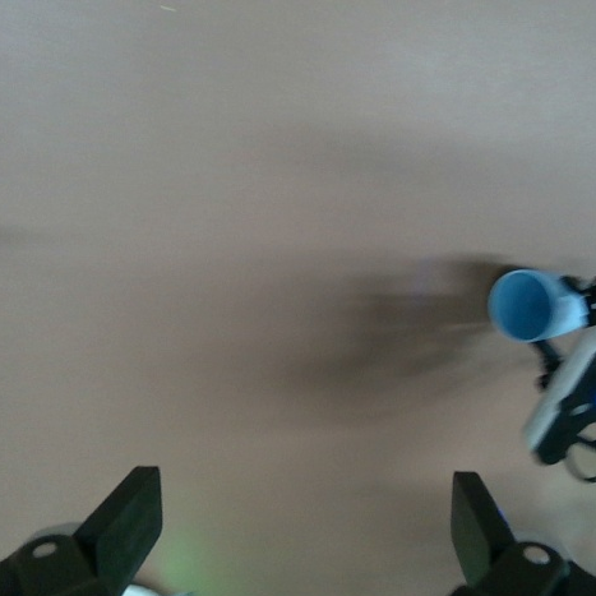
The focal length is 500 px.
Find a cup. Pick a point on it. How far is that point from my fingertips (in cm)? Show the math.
Where the fingertips would meet: at (307, 498), depth ≈ 16.4 cm
Cup: at (532, 305), depth ≈ 49.8 cm
Ahead = object depth - fingertip depth = 49.8 - 16.4 = 33.4 cm
Right of the fingertips ≈ 20.6 cm
Down from the fingertips ≈ -6.8 cm
Distance = √(ahead² + right² + down²) = √(33.4² + 20.6² + (-6.8)²) = 39.8 cm
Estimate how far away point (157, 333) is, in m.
0.491
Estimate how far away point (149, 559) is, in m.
0.604
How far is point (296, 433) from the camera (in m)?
0.584
